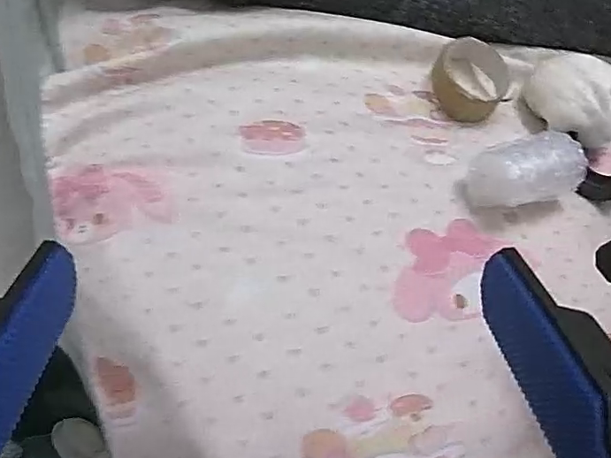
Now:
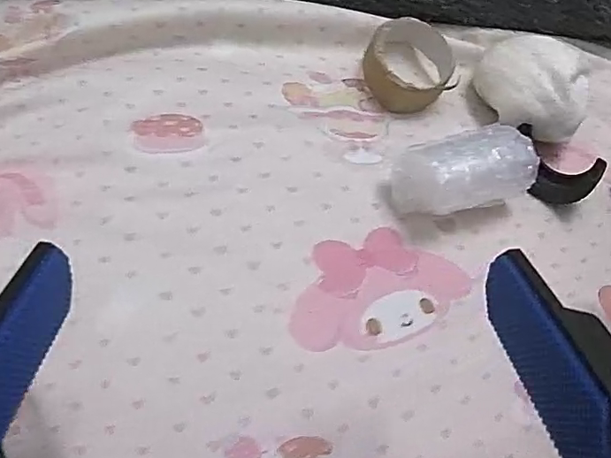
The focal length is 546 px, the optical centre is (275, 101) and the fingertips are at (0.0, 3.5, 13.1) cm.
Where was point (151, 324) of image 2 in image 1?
[271, 304]
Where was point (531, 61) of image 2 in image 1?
[576, 76]
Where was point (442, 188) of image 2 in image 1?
[513, 184]
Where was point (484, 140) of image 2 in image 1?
[543, 143]
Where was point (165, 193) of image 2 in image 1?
[274, 190]
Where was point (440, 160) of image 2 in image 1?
[511, 159]
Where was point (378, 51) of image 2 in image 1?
[446, 67]
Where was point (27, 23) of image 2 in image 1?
[127, 35]
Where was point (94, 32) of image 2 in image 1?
[195, 45]
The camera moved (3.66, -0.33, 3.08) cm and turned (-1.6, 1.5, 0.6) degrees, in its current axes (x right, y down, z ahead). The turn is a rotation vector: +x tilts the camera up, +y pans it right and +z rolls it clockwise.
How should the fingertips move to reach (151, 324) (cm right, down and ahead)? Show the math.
Match in image 1: (271, 304)
Lens distortion: too large to triangulate
Depth by eye ≈ 17.2 cm
Right of the camera ≈ -4.2 cm
Down from the camera ≈ 7.7 cm
From the fingertips = (right, down, depth) − fingertips = (-4.2, 7.7, 17.2) − (0.0, 3.5, 13.1) = (-4.2, 4.2, 4.1) cm
Is that point where the fingertips would close? no
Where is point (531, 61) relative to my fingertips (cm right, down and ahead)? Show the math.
Match in image 1: (576, 76)
Lens distortion: too large to triangulate
Depth by eye ≈ 25.7 cm
Right of the camera ≈ 13.1 cm
Down from the camera ≈ -2.0 cm
From the fingertips = (right, down, depth) − fingertips = (13.1, -2.0, 25.7) − (0.0, 3.5, 13.1) = (13.1, -5.5, 12.6) cm
Is that point where the fingertips would close? no
